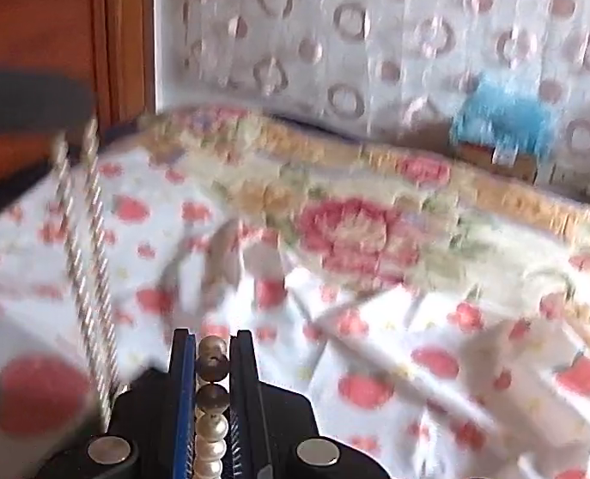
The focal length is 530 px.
Q: closer to camera: the spot at (469, 56) or the spot at (582, 419)?
A: The spot at (582, 419).
Q: closer to camera: the spot at (528, 98) or the spot at (295, 100)?
A: The spot at (528, 98).
Q: closer to camera: the spot at (583, 7) or the spot at (304, 197)?
A: The spot at (304, 197).
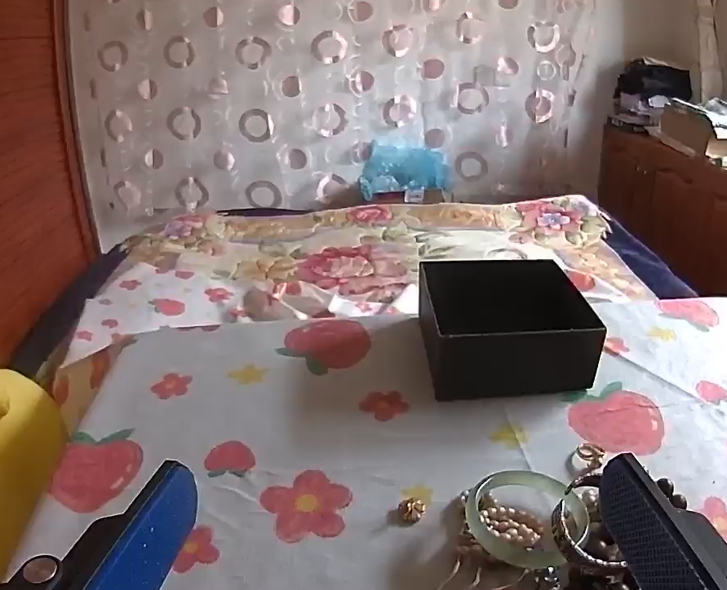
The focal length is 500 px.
Q: closer to camera: the spot at (296, 411) or the spot at (228, 191)?
A: The spot at (296, 411).
Q: closer to camera: the spot at (117, 561) or the spot at (578, 132)?
A: The spot at (117, 561).
Q: closer to camera: the spot at (554, 112) or the spot at (726, 137)?
A: The spot at (726, 137).
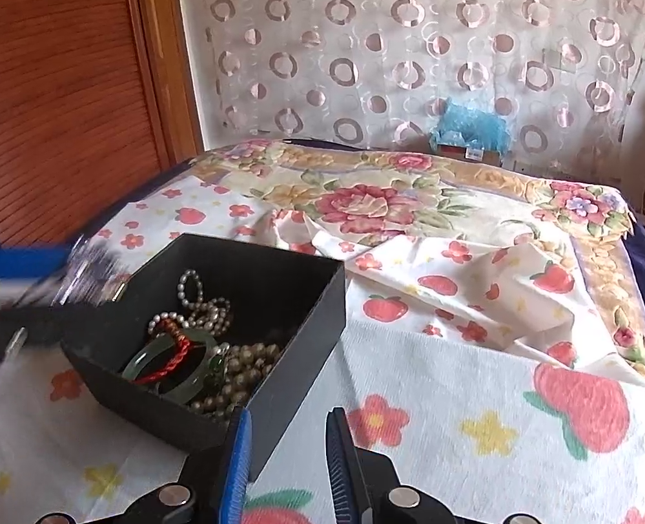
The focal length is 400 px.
Q: closer to camera: the spot at (450, 274) or the spot at (204, 30)?
A: The spot at (450, 274).
Q: closer to camera: the spot at (124, 31) or the spot at (555, 282)?
A: The spot at (555, 282).
Q: closer to camera: the spot at (498, 367) or the spot at (230, 60)?
A: The spot at (498, 367).
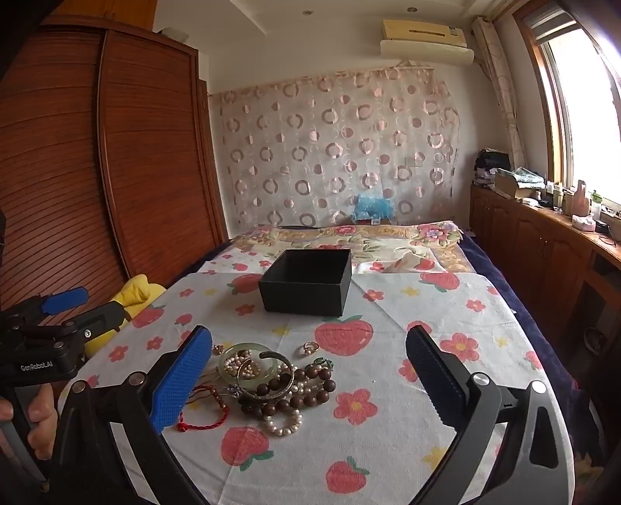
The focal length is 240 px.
Q: closer to camera: the spot at (196, 240) or the spot at (238, 223)?
A: The spot at (196, 240).
Q: closer to camera: the spot at (376, 246) or the spot at (383, 169)?
A: The spot at (376, 246).
